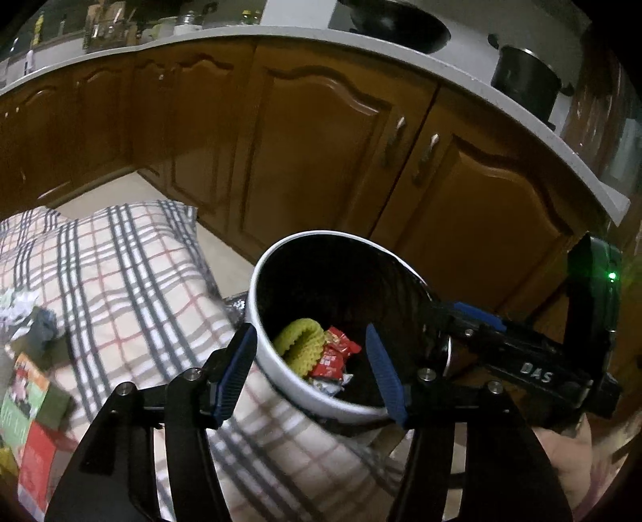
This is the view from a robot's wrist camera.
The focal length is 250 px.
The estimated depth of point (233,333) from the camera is 6.9 inches.
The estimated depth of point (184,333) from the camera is 6.8 inches.
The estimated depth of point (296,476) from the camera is 4.6 inches.
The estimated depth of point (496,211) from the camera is 14.7 inches.
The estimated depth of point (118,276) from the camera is 7.4 inches.
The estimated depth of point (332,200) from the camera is 22.3 inches.
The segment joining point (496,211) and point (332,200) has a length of 14.4 inches.
